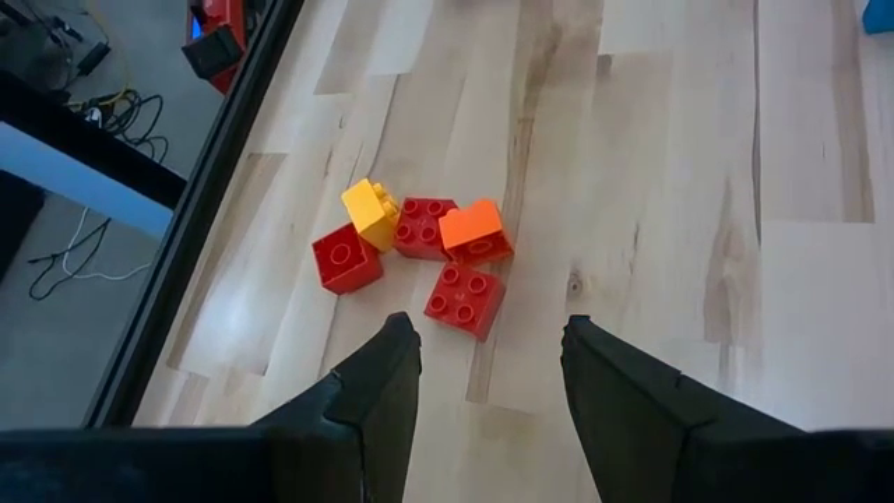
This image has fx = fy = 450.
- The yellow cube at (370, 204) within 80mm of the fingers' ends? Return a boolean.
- false
